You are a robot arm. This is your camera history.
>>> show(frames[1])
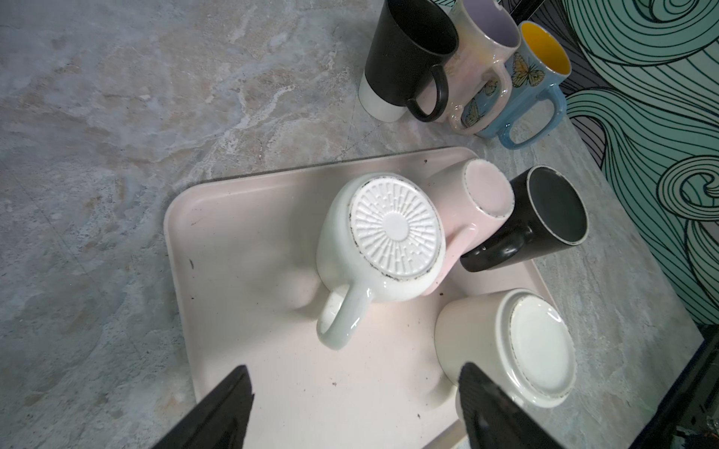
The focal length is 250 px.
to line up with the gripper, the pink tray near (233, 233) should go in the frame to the right.
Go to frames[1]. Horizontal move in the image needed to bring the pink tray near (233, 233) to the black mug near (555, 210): right.
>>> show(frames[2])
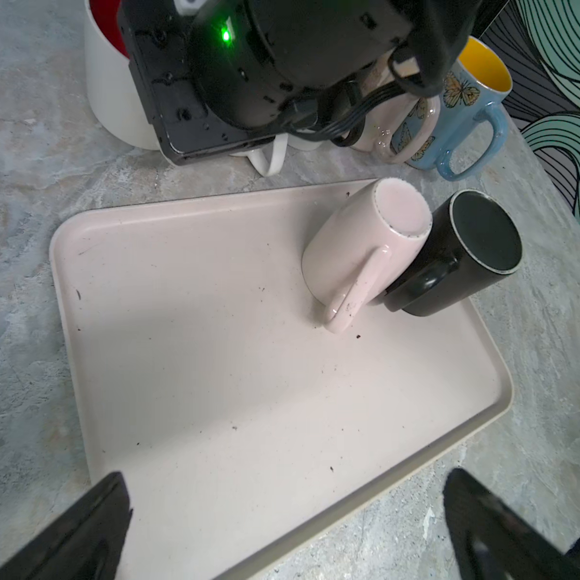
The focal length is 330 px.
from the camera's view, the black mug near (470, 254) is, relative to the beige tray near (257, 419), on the right.
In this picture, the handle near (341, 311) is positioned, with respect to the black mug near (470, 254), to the left.
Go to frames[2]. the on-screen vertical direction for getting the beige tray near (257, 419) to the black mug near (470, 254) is up
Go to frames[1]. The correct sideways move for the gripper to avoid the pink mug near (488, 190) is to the left.
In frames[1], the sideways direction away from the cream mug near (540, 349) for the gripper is left.
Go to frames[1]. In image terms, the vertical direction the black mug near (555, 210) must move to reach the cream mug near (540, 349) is down.
